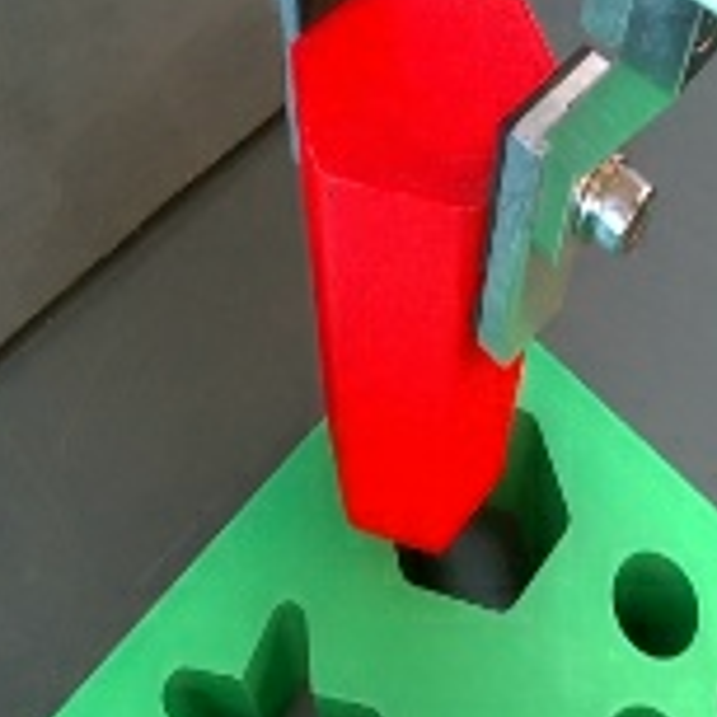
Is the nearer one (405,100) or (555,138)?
(555,138)

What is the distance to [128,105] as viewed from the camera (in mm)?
315

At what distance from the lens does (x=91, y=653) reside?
0.790 feet

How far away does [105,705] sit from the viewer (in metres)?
0.183

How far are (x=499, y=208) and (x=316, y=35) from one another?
47 mm

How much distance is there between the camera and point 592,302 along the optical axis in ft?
0.962

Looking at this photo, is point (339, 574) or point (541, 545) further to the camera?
point (541, 545)

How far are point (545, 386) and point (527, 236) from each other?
0.365 ft

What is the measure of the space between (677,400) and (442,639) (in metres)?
0.136

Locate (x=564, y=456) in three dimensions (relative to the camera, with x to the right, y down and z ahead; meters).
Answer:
(0.059, 0.021, 0.208)

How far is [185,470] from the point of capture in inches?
10.62

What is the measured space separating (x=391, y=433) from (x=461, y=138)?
51 millimetres

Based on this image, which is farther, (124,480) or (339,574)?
(124,480)

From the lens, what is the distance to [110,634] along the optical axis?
0.799 feet

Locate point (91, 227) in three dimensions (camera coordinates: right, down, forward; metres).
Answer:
(-0.112, -0.042, 0.311)

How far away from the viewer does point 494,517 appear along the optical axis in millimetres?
248

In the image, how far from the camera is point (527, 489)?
0.234 m

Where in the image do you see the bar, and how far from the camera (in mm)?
(410,306), 131 mm
